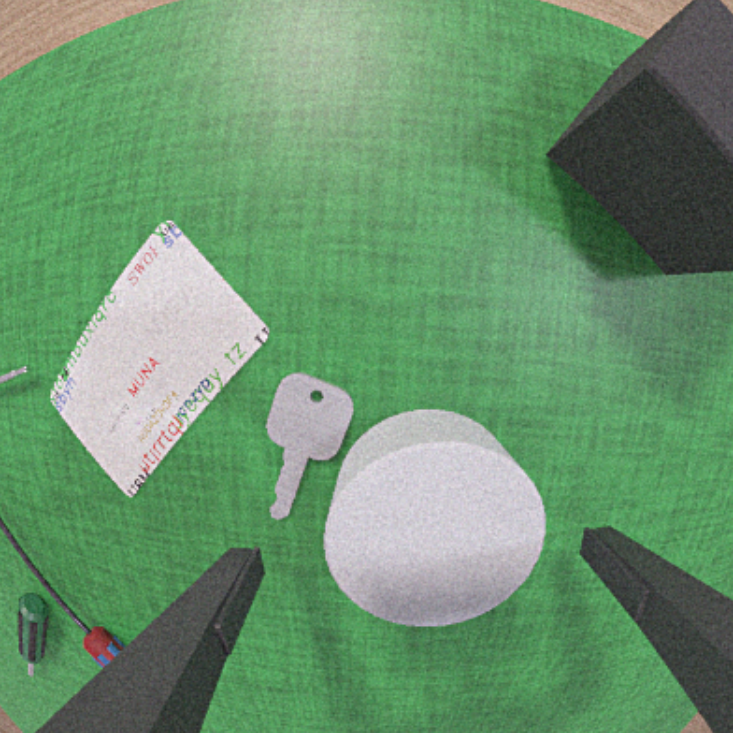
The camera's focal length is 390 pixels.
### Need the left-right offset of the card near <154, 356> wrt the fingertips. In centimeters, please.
Estimate: 8.5 cm left.

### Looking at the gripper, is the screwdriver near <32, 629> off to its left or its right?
From what I can see, left.

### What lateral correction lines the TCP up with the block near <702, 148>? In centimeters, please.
About 5.6 cm right.

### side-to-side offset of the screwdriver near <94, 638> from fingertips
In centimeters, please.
That's 15.3 cm left.

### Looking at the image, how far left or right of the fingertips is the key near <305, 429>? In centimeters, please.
3.4 cm left, approximately.

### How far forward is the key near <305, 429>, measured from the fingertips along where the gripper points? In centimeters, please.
That'd be 2.8 cm.

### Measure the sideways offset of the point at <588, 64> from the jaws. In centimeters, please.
Around 6.2 cm right.

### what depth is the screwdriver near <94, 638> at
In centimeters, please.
Maybe 12.4 cm.

